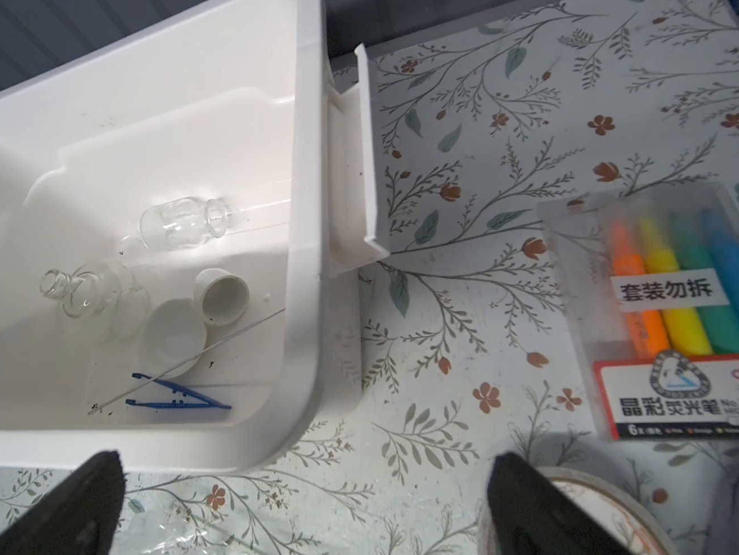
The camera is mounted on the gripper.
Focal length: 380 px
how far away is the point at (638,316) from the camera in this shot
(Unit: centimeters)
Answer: Approx. 25.3 centimeters
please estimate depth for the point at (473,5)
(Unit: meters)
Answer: Approx. 0.406 meters
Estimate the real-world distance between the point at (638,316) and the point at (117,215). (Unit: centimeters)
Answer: Approx. 44.8 centimeters
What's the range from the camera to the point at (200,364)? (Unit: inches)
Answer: Approx. 12.6 inches
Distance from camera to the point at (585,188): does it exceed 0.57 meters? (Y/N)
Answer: N
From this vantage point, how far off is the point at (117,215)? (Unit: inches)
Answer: Approx. 14.4 inches
